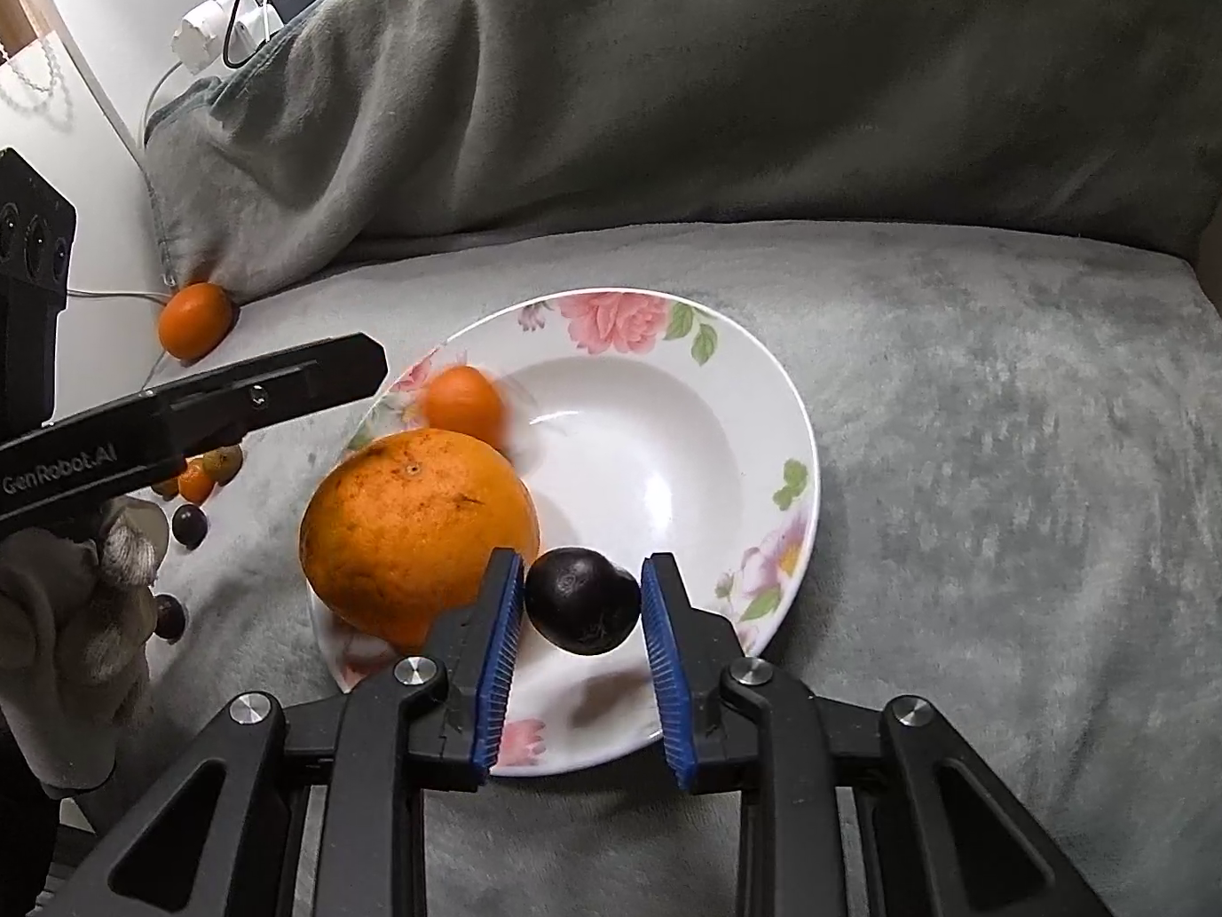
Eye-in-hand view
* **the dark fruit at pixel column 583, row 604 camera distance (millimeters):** 111
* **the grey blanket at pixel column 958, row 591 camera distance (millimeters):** 130
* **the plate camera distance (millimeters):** 197
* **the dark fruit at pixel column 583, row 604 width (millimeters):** 26
